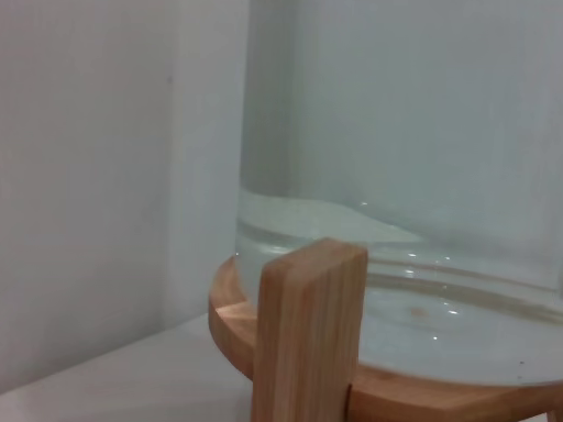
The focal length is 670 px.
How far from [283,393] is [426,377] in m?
0.05

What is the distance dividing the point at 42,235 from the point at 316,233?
0.674 ft

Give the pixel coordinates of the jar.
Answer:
[449,150]

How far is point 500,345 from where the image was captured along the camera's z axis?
202mm

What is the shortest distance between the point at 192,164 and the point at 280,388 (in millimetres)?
290

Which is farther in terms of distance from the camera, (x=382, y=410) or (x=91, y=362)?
(x=91, y=362)

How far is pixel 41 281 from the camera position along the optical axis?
37.8 cm

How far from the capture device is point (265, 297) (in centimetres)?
16.5

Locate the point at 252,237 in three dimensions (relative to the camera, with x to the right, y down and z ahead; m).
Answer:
(-0.011, 0.010, 0.244)

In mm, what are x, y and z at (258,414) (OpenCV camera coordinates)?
(-6, 53, 175)

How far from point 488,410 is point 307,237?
77 mm

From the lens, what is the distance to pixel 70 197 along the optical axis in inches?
14.91

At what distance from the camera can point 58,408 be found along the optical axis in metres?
0.35

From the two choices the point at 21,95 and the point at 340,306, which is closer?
the point at 340,306

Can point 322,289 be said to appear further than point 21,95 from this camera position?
No

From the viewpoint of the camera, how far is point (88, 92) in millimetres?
371

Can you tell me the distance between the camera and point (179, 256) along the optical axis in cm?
45.4

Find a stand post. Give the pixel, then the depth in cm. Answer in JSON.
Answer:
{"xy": [307, 370], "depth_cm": 17.0}

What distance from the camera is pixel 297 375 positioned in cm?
16.8
